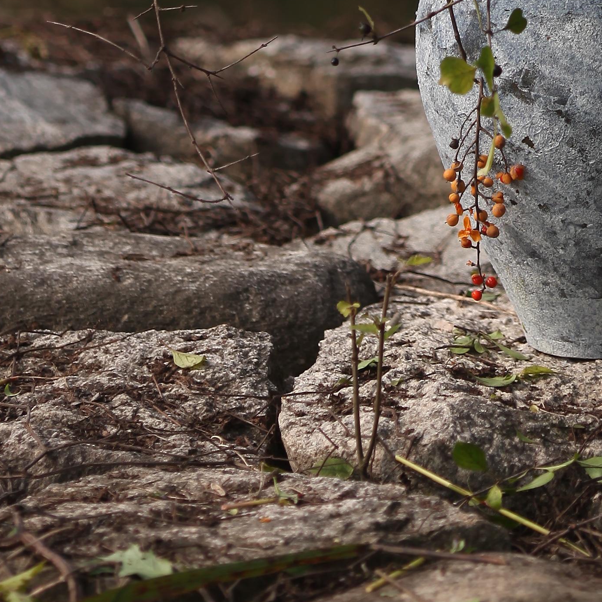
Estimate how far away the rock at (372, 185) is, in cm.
369.0
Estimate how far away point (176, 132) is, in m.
3.813
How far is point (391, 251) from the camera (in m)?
3.545
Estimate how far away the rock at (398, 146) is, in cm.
377.6
